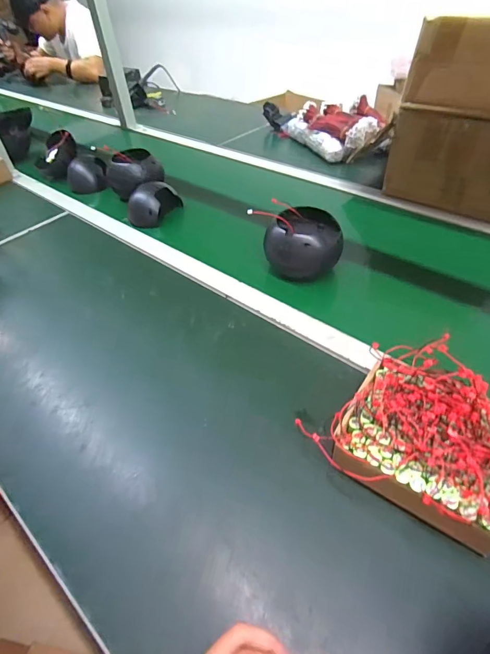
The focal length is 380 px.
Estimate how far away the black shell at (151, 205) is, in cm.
83.6
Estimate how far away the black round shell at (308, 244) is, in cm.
65.3
